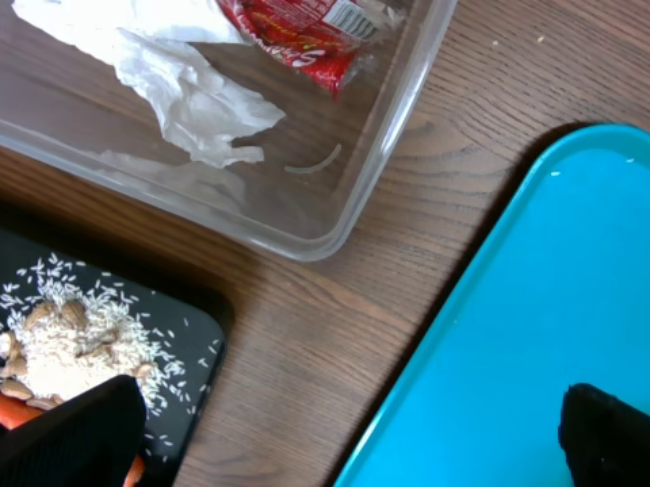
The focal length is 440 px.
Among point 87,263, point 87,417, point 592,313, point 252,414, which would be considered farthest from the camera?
point 252,414

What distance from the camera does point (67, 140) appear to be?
0.965ft

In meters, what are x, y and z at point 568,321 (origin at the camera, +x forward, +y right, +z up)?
(0.286, 0.165, -0.053)

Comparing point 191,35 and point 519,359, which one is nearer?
point 191,35

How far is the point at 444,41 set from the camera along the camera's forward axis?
25.3 centimetres

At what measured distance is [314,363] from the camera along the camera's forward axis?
0.318 metres

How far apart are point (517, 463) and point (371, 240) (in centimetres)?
20.5

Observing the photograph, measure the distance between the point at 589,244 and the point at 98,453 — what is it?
287mm

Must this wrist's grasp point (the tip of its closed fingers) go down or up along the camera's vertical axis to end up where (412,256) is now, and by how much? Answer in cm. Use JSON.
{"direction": "up", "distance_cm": 2.5}

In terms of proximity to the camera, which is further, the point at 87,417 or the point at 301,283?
the point at 301,283

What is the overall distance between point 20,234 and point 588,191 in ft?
1.214

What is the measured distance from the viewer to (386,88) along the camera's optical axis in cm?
26.2

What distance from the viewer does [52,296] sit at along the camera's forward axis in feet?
1.044

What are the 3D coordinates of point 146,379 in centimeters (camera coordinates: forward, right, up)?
(32.8, -12.9, -9.9)

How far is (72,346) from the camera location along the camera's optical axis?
0.310m

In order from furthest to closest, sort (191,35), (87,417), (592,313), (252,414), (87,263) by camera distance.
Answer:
1. (252,414)
2. (87,263)
3. (592,313)
4. (191,35)
5. (87,417)

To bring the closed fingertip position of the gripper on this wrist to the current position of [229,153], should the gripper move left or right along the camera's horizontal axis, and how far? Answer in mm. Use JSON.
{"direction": "left", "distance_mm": 61}

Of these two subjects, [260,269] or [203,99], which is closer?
[203,99]

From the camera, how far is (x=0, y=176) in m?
0.305

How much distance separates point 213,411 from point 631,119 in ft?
1.142

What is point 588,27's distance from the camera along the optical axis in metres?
0.241

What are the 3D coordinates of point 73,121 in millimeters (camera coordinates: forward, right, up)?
(290, -159, 78)

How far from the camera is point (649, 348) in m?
0.285

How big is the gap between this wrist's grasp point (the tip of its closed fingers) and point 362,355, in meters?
0.224

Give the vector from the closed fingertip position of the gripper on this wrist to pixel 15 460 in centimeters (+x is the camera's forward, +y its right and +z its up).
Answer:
(-3.1, -4.8, 0.4)

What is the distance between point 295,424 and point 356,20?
0.911 ft

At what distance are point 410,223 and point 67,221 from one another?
0.232 m
